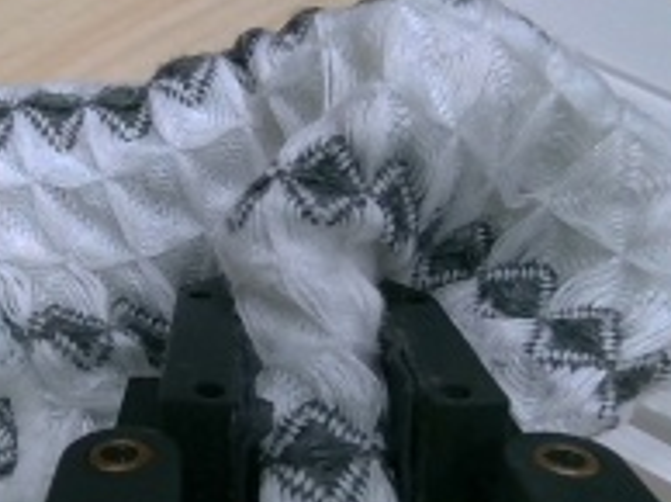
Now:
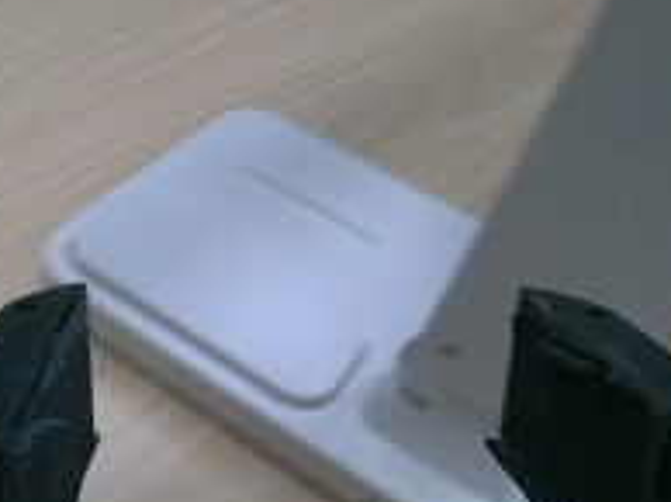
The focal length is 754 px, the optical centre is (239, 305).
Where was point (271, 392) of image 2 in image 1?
out of view
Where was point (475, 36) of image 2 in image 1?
out of view
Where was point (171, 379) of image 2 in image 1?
hidden
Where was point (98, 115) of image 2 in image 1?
out of view
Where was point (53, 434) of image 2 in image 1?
on the gripper
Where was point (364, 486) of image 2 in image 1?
out of view
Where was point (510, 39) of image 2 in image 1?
out of view
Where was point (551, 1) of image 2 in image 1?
out of view
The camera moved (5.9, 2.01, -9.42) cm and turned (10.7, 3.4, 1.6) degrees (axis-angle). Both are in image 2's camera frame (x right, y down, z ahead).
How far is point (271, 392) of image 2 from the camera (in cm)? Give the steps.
Same point in image 1: out of view, so can't triangulate
Depth by eye ≈ 20.1 cm
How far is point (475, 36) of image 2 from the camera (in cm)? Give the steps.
Same point in image 1: out of view, so can't triangulate
Depth by eye ≈ 38.3 cm
